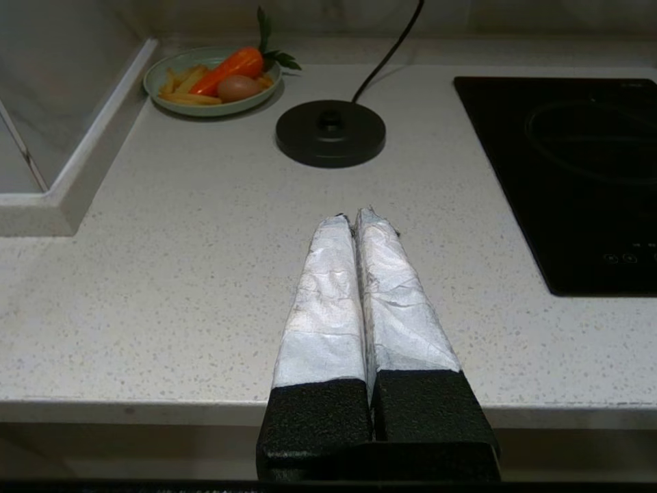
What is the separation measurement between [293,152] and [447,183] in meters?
0.180

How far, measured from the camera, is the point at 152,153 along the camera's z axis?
531 mm

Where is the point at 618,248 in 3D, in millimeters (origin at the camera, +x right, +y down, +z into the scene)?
(273, 2, 428)

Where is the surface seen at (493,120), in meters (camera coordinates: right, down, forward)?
(0.214, -0.164, 0.590)

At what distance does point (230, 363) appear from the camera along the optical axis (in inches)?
13.33

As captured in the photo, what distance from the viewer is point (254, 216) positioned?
1.487 feet

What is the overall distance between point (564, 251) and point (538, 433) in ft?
0.555

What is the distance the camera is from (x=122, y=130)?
54.0cm

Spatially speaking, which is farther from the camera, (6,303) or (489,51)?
(489,51)

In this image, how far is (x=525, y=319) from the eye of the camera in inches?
14.79

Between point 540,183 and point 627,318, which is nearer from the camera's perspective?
point 627,318

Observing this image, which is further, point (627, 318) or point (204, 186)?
point (204, 186)

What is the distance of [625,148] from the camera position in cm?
55.0

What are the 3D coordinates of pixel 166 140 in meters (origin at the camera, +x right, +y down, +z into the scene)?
(-0.203, -0.132, 0.551)

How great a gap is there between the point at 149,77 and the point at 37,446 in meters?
0.478

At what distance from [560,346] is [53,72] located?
0.517 m

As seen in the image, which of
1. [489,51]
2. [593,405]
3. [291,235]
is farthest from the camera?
[489,51]

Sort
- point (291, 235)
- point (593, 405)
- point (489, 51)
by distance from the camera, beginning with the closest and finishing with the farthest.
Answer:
point (593, 405), point (291, 235), point (489, 51)

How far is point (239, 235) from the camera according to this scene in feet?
1.414

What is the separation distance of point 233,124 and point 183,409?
0.378 m

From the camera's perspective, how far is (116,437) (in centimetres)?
35.4

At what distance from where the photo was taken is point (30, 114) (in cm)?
38.4

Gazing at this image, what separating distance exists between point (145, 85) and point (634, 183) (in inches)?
23.88
